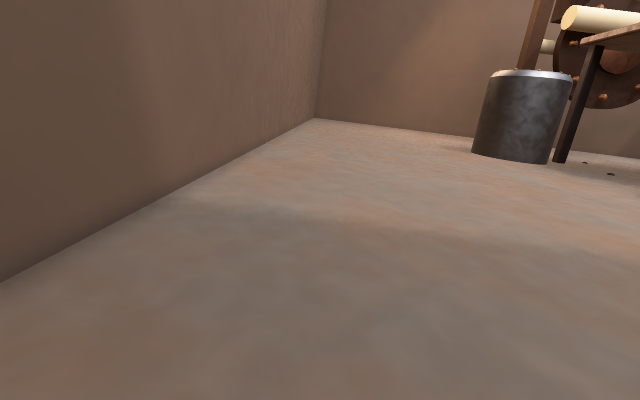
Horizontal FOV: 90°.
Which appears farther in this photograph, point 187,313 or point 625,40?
point 625,40

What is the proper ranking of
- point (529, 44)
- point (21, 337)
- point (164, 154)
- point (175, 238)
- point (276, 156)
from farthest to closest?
point (529, 44) > point (276, 156) > point (164, 154) > point (175, 238) > point (21, 337)

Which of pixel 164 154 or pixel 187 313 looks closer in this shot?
pixel 187 313

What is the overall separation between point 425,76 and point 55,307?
4.59 meters

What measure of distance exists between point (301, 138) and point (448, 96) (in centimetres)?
332.3

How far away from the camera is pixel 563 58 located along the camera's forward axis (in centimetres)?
282.2

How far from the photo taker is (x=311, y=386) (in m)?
0.21

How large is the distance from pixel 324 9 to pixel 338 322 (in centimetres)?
418.1

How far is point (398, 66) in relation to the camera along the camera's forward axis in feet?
13.74

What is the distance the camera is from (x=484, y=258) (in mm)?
457

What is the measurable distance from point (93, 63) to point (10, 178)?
0.15 meters

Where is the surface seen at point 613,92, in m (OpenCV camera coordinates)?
(2.639, -0.967, 2.880)

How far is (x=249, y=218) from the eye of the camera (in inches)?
19.49

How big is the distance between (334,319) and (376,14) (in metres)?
4.53

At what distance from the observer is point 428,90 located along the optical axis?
4254 millimetres

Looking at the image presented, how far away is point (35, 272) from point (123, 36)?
0.28 meters

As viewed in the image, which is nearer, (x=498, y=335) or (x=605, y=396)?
(x=605, y=396)

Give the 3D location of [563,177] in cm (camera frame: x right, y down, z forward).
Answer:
(110.2, -10.2, 145.0)

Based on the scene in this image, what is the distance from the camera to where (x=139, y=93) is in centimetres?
43.9

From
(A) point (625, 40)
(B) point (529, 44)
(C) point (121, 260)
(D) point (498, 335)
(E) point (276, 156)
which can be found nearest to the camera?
(D) point (498, 335)

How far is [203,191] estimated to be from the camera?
1.963ft

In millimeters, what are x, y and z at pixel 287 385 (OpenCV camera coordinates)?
(-22, 123, 213)

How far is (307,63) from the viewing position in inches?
102.94
